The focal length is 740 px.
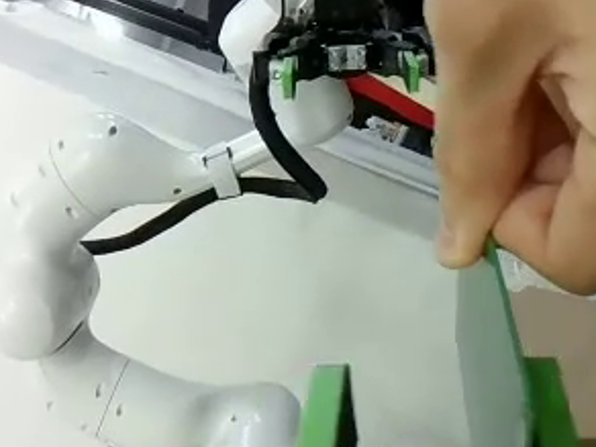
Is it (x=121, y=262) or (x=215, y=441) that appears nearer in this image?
(x=215, y=441)

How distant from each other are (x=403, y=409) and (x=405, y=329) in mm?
290

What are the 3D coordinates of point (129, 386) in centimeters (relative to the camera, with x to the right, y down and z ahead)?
(-19.8, 18.7, 82.7)

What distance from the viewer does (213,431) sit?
0.846m

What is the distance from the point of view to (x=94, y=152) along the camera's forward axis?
0.765 m

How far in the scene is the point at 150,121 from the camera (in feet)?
6.083

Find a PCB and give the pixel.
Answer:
(488, 405)

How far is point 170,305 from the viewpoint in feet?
6.757

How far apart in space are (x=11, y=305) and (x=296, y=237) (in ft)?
3.866

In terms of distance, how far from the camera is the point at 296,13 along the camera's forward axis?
650 millimetres

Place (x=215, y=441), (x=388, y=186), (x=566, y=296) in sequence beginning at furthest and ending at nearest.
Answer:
(x=388, y=186) > (x=215, y=441) > (x=566, y=296)

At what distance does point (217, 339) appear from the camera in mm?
2089

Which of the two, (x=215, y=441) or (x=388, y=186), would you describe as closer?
(x=215, y=441)

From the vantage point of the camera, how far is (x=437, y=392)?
6.793 feet

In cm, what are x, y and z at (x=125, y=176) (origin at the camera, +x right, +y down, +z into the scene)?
(-18.5, -4.9, 77.7)

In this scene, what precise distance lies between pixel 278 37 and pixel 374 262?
1342 mm

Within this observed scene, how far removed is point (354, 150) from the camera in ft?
6.934

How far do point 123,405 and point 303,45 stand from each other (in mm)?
466
